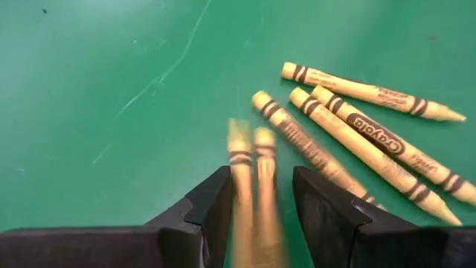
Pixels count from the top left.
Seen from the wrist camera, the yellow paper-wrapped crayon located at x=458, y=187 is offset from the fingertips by 86 mm to the right.
